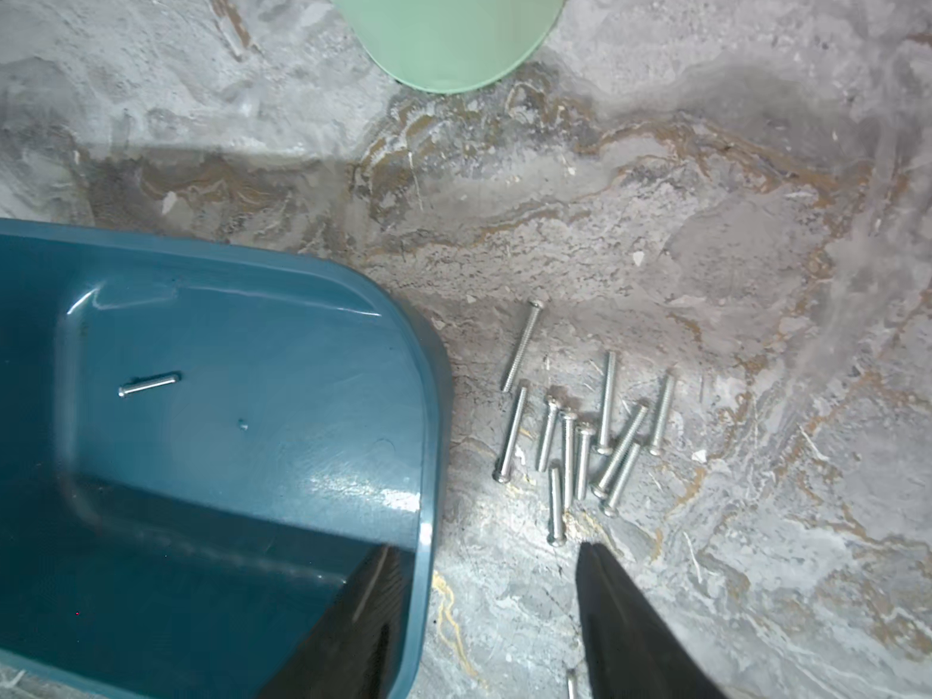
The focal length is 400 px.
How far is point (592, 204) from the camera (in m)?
0.178
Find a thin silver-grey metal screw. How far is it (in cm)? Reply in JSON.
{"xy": [536, 305], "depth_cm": 18.4}
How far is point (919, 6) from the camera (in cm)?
15.4
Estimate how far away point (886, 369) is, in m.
0.165
